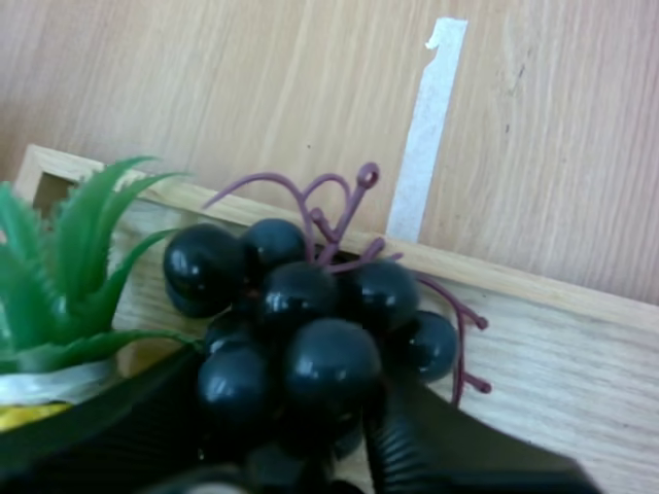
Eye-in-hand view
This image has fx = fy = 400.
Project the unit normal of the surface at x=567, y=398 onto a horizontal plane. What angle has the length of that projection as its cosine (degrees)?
89

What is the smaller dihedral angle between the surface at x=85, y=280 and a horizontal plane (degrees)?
74

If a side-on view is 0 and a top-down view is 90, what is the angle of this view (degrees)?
84

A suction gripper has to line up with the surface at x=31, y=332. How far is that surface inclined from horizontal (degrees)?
51

